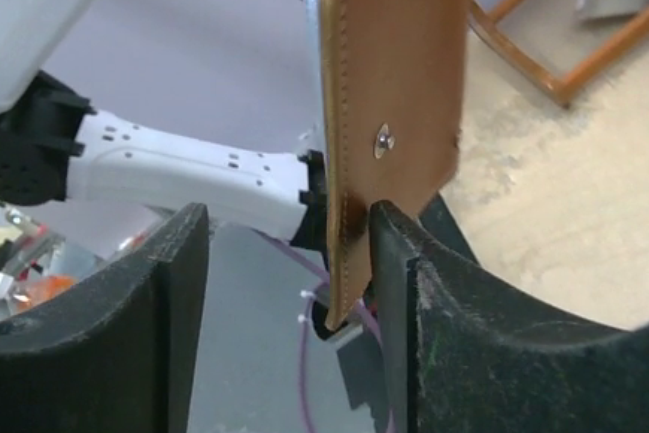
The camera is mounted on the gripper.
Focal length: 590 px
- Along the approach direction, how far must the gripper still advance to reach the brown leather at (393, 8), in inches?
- 1.2 inches
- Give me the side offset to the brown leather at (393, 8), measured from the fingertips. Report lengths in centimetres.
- right: 2.5 centimetres
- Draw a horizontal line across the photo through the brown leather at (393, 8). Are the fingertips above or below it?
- below
